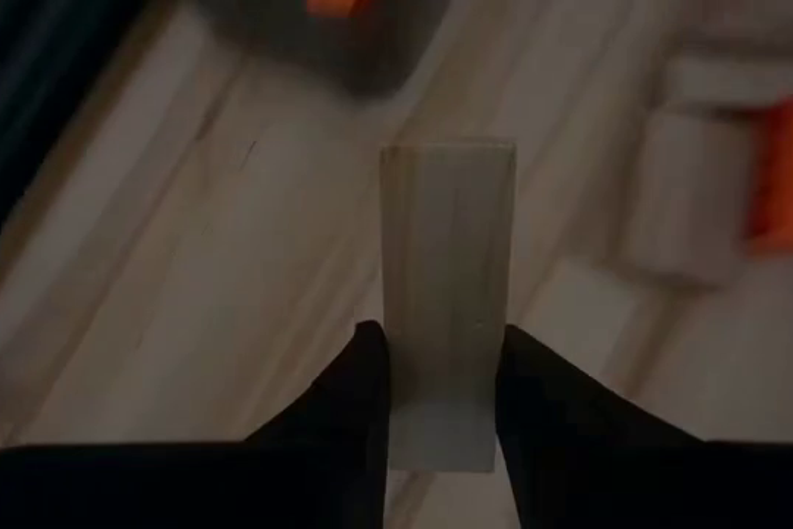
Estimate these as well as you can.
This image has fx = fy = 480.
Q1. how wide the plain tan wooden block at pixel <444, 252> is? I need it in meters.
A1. Roughly 0.024 meters.

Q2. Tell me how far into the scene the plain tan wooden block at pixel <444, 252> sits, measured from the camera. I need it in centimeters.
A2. 9.1 centimeters.

